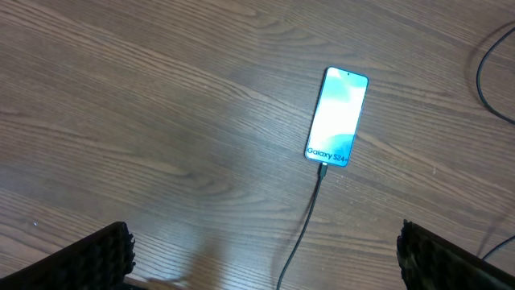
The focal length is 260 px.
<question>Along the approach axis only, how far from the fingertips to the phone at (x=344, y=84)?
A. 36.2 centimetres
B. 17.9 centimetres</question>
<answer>A</answer>
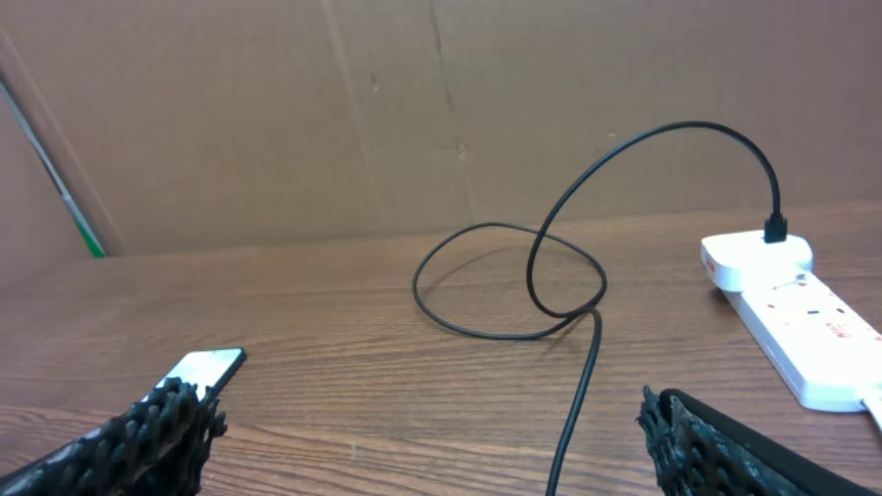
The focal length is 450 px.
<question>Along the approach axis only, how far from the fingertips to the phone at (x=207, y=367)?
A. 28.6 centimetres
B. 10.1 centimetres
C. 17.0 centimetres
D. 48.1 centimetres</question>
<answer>A</answer>
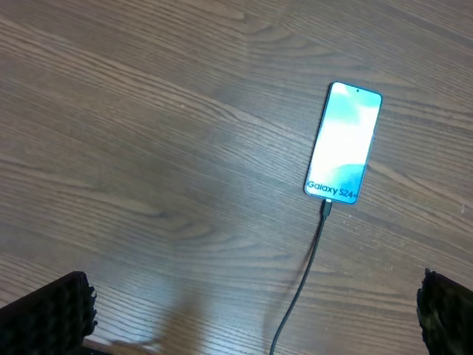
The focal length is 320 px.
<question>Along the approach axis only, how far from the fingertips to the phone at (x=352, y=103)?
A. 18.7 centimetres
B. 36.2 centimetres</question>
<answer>B</answer>
